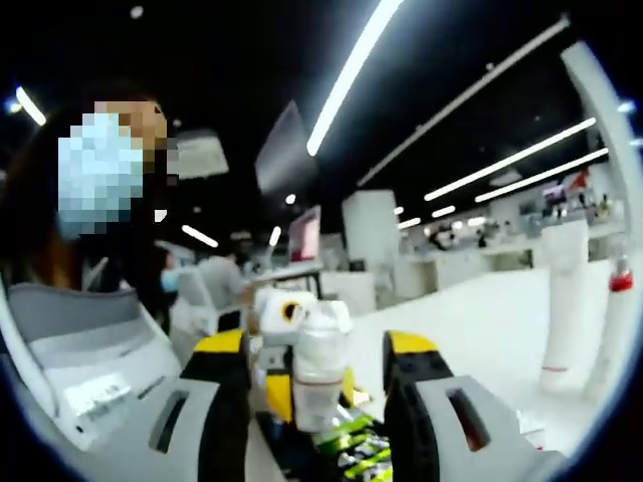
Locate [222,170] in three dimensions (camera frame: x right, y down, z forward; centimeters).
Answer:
(-137.6, -101.7, 273.8)

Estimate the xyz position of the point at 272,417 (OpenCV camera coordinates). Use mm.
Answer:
(-57, 219, 195)

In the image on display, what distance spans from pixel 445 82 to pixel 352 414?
294.2cm

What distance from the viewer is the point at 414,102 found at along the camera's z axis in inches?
84.69

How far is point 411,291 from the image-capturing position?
3.142 metres

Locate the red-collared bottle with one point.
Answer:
(615, 321)

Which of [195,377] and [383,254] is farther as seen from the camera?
[383,254]

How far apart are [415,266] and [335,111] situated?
2512 mm

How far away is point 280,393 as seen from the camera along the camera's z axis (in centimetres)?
13.2

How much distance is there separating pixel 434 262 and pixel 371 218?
2013 mm

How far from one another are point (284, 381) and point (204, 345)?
8.7 centimetres

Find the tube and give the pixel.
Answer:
(564,301)

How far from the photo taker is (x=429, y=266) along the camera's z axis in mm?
2889

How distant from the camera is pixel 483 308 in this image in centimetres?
41.8

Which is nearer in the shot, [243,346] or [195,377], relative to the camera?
[195,377]

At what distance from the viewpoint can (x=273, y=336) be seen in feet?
0.692

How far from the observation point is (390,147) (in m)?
3.214

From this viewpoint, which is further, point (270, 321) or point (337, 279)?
point (337, 279)

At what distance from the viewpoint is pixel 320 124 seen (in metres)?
2.234
